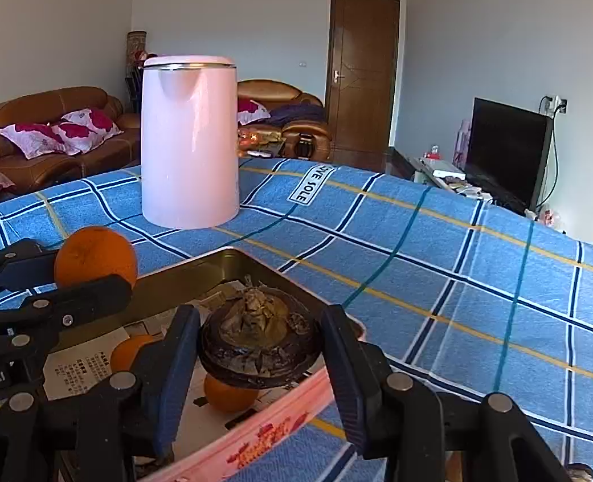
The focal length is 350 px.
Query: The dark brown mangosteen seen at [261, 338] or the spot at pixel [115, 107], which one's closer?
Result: dark brown mangosteen seen at [261, 338]
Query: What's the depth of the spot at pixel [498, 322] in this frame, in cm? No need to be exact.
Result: 30
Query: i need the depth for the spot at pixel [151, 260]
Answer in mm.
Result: 347
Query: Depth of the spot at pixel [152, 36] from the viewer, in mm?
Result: 3641
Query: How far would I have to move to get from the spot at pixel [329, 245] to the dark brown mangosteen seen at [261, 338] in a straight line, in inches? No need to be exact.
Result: 12
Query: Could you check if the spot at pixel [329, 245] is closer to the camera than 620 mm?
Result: Yep.
